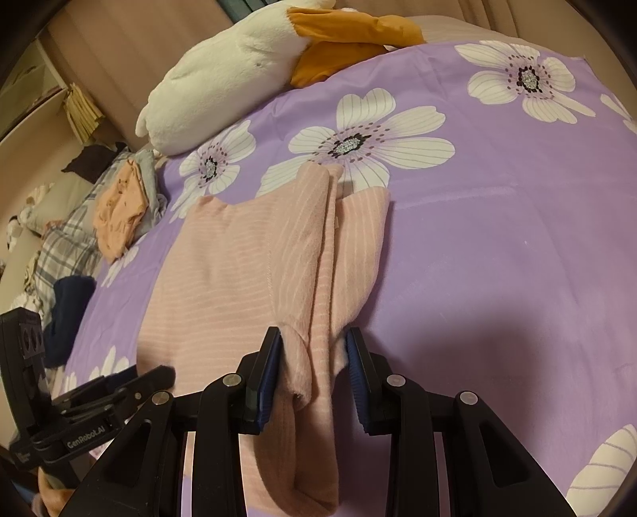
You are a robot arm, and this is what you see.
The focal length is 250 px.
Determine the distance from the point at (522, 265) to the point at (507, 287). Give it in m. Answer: 0.019m
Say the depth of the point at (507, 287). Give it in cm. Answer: 10.6cm
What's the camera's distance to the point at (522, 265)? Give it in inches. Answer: 4.2in
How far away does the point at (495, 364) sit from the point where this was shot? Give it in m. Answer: 0.090m
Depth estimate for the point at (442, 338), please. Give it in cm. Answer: 11.1cm
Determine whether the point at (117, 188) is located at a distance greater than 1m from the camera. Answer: no
